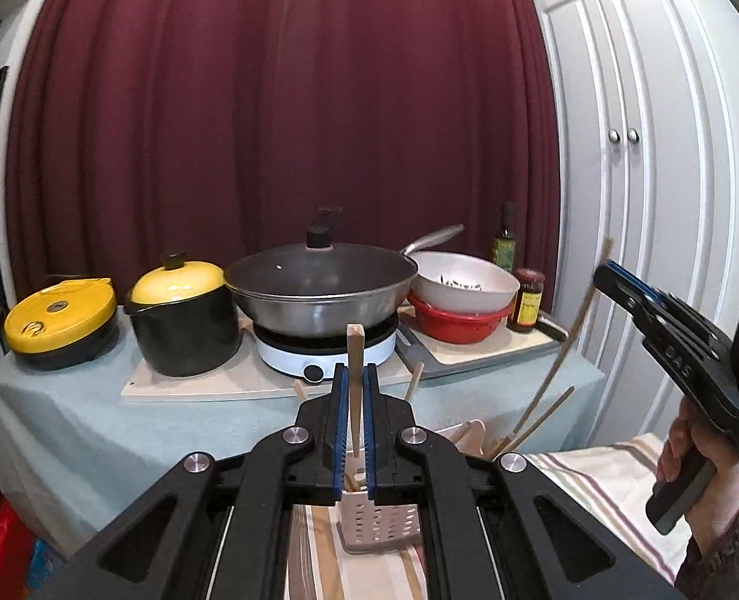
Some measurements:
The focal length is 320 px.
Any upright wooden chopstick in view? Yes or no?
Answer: yes
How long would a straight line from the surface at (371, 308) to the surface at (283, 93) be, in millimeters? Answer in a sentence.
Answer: Going straight from the surface at (371, 308) to the surface at (283, 93) covers 629 millimetres.
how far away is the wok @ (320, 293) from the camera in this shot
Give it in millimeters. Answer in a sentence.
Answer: Along the camera's viewing axis, the wok @ (320, 293) is 408 millimetres out.
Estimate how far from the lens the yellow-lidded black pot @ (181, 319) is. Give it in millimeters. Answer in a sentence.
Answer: The yellow-lidded black pot @ (181, 319) lies at roughly 443 millimetres from the camera.
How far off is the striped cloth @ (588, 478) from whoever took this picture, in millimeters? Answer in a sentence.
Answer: The image puts the striped cloth @ (588, 478) at a depth of 377 millimetres.
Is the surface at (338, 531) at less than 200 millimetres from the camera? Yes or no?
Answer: no
